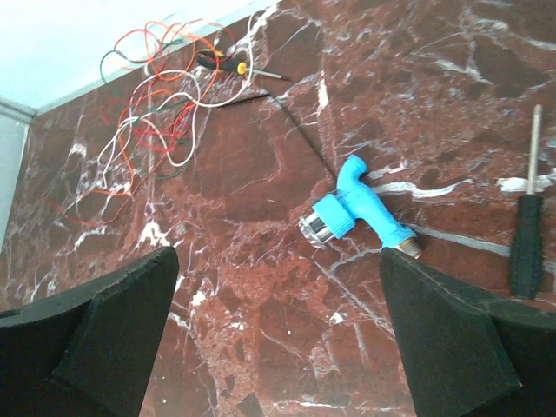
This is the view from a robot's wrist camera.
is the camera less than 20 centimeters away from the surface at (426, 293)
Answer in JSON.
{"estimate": true}

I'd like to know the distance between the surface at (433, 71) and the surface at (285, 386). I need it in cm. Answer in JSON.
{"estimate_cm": 31.9}

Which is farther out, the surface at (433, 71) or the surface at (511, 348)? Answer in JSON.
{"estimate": "surface at (433, 71)"}

